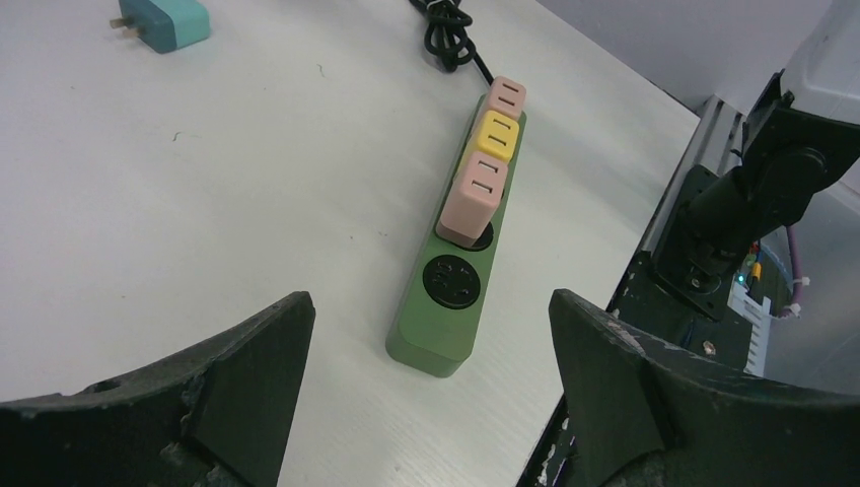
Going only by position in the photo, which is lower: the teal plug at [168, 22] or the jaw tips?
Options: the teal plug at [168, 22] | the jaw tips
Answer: the jaw tips
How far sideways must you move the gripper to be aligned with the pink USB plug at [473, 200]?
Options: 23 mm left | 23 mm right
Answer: 23 mm right
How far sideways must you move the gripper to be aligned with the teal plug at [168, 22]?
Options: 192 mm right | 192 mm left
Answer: 192 mm left
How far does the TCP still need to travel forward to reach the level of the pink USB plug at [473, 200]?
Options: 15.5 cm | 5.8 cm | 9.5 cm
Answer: 9.5 cm
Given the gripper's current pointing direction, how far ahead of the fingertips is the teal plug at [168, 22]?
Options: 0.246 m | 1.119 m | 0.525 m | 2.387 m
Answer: 0.246 m
